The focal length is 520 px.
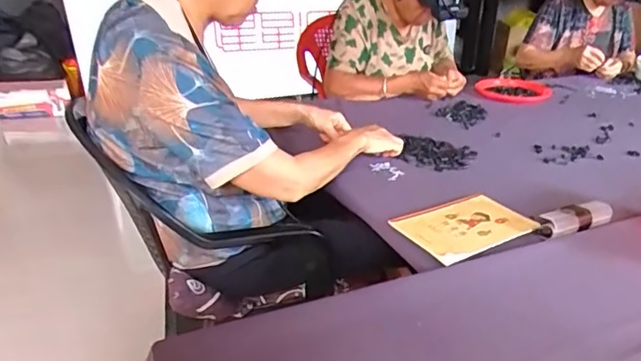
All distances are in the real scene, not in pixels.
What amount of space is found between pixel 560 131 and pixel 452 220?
63.3 cm

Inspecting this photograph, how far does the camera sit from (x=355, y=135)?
1.04 meters

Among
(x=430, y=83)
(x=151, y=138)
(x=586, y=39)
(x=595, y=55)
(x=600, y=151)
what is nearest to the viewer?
(x=151, y=138)

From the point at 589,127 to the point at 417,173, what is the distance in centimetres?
58.9

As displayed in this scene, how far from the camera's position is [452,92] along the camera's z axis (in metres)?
1.58

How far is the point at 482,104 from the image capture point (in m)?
1.53

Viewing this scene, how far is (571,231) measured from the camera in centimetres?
79.7

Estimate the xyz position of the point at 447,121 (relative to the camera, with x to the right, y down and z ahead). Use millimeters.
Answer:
(356, -162, 1431)

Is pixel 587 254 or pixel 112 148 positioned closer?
pixel 587 254

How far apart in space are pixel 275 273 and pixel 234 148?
0.27 metres

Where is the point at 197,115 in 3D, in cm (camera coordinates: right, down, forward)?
(-17.1, -9.0, 78.1)

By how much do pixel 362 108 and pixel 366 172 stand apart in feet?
1.66

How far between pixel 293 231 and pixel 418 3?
95.2cm

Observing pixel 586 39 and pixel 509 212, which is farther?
pixel 586 39

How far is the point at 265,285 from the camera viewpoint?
0.98 m

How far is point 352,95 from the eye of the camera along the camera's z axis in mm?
1627

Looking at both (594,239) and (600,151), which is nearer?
(594,239)

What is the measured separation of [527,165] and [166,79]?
77.4 cm

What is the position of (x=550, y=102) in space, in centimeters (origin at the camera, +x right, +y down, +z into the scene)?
(72.9, -24.9, 159.5)

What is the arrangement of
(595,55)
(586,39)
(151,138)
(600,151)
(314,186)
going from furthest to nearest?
1. (586,39)
2. (595,55)
3. (600,151)
4. (314,186)
5. (151,138)

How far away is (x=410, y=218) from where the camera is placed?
0.87 meters

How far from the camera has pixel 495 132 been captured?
1339 mm

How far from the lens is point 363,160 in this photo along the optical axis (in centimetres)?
109.4
